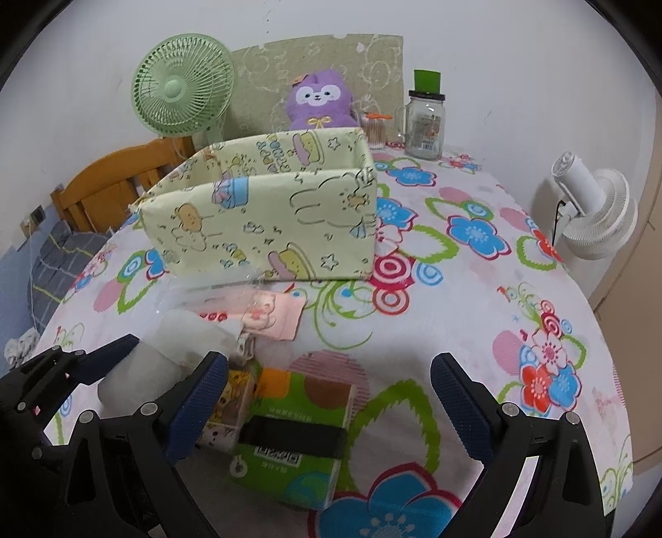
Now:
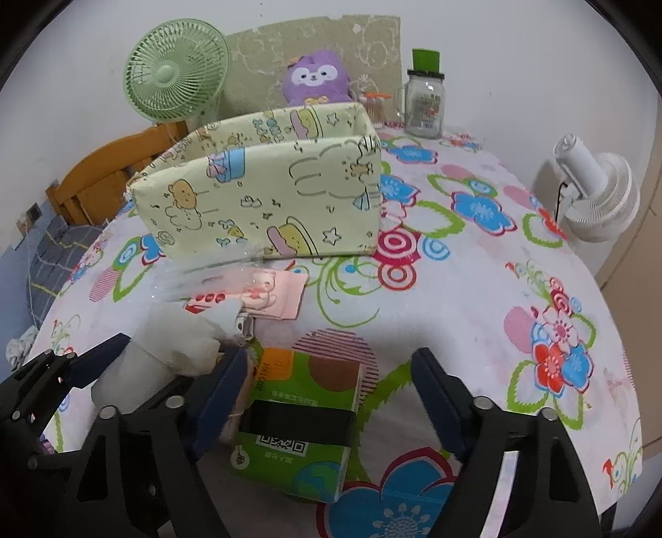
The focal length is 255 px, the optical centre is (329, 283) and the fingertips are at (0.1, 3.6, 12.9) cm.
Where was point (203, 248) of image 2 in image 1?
[207, 269]
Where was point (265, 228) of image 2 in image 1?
[266, 253]
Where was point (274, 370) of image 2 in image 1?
[272, 388]
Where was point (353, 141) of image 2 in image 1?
[351, 174]
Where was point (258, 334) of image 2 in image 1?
[258, 354]
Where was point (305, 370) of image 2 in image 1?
[301, 388]
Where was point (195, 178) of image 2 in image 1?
[200, 203]
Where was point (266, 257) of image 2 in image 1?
[267, 279]
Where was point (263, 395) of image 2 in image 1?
[261, 411]
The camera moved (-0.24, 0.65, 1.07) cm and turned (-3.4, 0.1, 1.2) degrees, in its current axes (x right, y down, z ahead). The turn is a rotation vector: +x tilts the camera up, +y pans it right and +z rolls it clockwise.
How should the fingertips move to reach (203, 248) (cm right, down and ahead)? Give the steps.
Same point in image 1: (207, 269)
Lens distortion: small
With the camera's turn undone = (207, 269) rotated by (3.4, -0.1, -1.2) degrees = (205, 256)
Disparity in y = 256 - 248 = 8 px, too small to triangulate
Depth by eye ~ 19.5 cm
Right of the camera ~ -10.6 cm
Down from the camera ~ -2.9 cm
From the fingertips = (right, down, depth) - fingertips = (-10.6, -2.9, 19.5) - (0.1, 3.6, 12.9) = (-10.7, -6.5, 6.6) cm
Is that point where the fingertips would close? no
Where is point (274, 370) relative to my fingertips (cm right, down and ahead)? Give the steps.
Same point in image 1: (272, 388)
Lens distortion: small
With the camera's turn undone = (272, 388) rotated by (3.4, -0.1, -1.2) degrees = (275, 372)
Disparity in y = 372 - 370 = 2 px, too small to triangulate
Depth by eye ~ 12.1 cm
Right of the camera ~ -2.7 cm
Down from the camera ~ 4.4 cm
From the fingertips = (right, down, depth) - fingertips = (-2.7, 4.4, 12.1) - (0.1, 3.6, 12.9) = (-2.8, 0.8, -0.8) cm
Is that point where the fingertips would close? maybe
